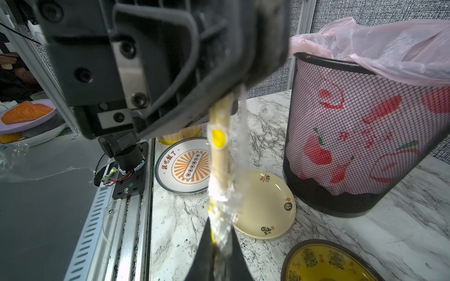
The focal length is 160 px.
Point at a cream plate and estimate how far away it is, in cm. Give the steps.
Location: (266, 218)
Endpoints: (260, 238), (276, 176)
Size in pixels = sqrt((276 - 260)^2 + (238 - 176)^2) = 64 px
True size ≈ 13.8 cm
Distance = focal length * true size / size in pixels = 160 * 13.8 / 64 = 34.5 cm
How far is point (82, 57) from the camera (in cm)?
7.3
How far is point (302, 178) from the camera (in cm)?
33.2
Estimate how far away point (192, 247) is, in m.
0.292
